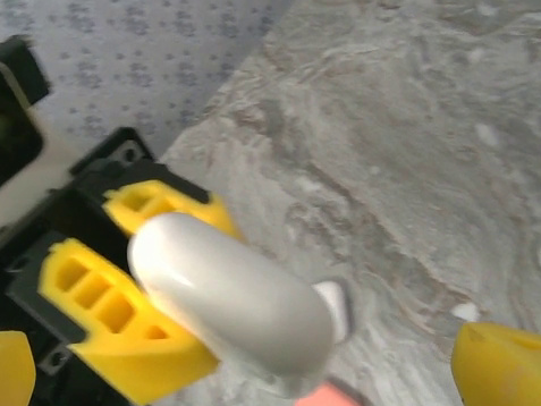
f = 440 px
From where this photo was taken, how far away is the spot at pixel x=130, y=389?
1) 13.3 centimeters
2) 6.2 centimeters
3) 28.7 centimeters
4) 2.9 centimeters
1)
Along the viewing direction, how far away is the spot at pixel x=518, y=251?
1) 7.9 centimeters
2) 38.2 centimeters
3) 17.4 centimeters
2)
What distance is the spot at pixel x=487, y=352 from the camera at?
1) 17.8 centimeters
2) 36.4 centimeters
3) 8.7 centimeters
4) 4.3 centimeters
3)
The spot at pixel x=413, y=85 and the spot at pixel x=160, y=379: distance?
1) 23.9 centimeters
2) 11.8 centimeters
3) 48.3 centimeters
3)
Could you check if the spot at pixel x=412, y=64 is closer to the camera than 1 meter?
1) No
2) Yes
2)
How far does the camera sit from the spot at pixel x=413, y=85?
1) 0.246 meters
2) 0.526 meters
2)
